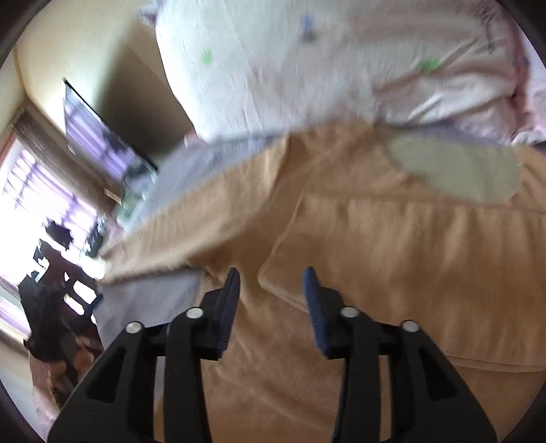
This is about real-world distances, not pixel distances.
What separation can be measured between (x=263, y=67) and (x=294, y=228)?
7.21 inches

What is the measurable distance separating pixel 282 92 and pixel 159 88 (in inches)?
21.24

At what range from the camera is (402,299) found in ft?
0.366

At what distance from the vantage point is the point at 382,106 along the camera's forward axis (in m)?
0.179

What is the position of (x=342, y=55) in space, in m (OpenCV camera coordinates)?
(0.069, -0.164, 0.147)

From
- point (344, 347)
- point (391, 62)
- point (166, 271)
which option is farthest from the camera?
point (166, 271)

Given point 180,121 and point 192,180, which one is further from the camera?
point 180,121

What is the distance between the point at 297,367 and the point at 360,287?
7.1cm

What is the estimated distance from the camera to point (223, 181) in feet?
0.915

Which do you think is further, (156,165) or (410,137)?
(156,165)

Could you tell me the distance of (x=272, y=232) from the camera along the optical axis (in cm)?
18.2

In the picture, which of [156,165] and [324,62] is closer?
[324,62]

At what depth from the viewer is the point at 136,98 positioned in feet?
1.657

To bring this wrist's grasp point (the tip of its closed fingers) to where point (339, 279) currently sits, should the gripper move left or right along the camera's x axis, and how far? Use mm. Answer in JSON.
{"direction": "right", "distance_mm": 46}

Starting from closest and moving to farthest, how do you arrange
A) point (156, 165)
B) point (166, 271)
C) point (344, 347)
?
point (344, 347) → point (166, 271) → point (156, 165)

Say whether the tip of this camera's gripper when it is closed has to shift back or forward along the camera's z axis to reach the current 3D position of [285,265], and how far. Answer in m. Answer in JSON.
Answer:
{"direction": "forward", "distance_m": 0.034}

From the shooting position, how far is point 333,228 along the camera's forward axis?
0.163m

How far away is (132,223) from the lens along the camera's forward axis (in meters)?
0.374

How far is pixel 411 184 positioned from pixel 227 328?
0.173 meters

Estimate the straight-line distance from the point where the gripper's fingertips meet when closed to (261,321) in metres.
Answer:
0.044

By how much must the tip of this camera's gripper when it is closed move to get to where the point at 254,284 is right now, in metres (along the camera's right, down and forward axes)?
(-0.015, 0.014, 0.038)

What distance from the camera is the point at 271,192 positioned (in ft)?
0.685

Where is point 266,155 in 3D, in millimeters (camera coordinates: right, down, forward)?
(-8, -84, 251)

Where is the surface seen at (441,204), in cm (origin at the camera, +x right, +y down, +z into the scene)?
(13.5, -1.5, 12.7)

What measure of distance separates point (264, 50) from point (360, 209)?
0.195 metres

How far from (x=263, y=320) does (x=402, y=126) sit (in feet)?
0.804

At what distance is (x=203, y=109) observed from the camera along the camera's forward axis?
0.297 meters
